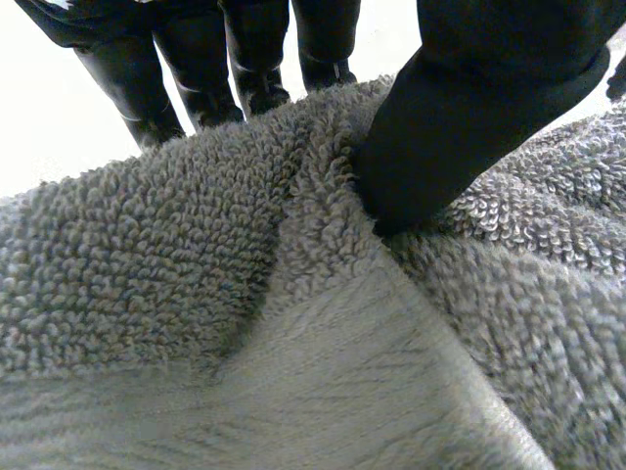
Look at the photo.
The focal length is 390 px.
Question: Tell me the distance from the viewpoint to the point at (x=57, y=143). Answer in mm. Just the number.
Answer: 519

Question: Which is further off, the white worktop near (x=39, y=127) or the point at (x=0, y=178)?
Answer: white worktop near (x=39, y=127)

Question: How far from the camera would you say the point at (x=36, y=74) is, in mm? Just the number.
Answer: 534

